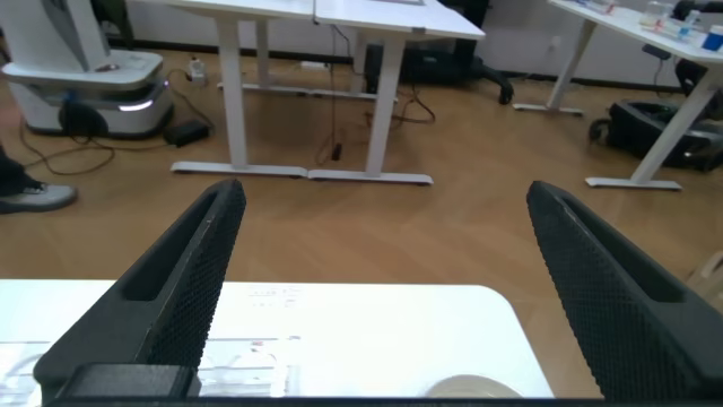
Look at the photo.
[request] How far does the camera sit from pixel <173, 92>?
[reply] Somewhere near 2.22 m.
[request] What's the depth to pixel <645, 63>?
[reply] Close to 3.34 m.
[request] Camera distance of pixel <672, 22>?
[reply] 1.75 m or so.
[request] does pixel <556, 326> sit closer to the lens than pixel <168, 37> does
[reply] yes
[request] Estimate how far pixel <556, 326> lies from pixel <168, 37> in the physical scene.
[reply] About 3.17 m.
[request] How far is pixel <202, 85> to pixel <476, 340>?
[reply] That's roughly 2.48 m.
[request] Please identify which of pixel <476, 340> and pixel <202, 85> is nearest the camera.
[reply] Pixel <476, 340>, I think.
